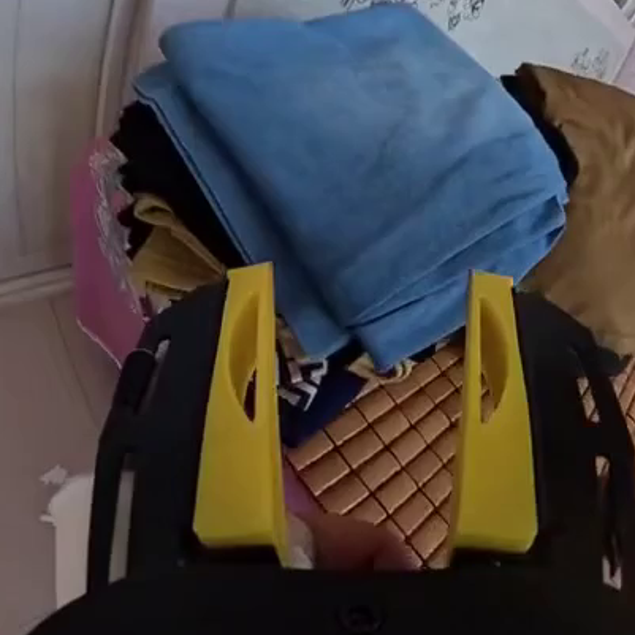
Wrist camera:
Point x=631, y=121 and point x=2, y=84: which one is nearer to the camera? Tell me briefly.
Point x=631, y=121.
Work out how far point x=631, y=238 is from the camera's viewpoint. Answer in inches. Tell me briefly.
Depth: 18.3 inches.
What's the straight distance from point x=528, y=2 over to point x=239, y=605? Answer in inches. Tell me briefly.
Straight line: 51.1 inches.
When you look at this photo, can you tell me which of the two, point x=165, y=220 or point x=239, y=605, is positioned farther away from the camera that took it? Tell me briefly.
point x=165, y=220
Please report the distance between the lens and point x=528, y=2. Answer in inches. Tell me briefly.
Approximately 34.5 inches.
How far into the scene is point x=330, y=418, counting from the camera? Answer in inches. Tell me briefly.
Approximately 14.9 inches.
